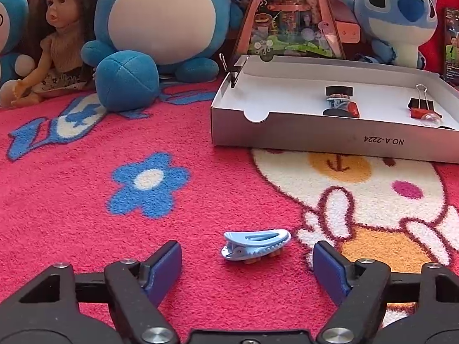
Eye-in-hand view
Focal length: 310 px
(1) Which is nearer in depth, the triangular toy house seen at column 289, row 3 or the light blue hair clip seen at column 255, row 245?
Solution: the light blue hair clip
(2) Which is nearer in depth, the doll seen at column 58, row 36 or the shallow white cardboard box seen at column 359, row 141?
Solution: the shallow white cardboard box
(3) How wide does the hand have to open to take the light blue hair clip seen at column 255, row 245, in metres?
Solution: 0.015 metres
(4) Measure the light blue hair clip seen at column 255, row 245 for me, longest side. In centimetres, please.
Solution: 3.5 centimetres
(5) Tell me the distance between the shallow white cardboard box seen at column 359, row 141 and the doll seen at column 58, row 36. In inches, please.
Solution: 18.2 inches
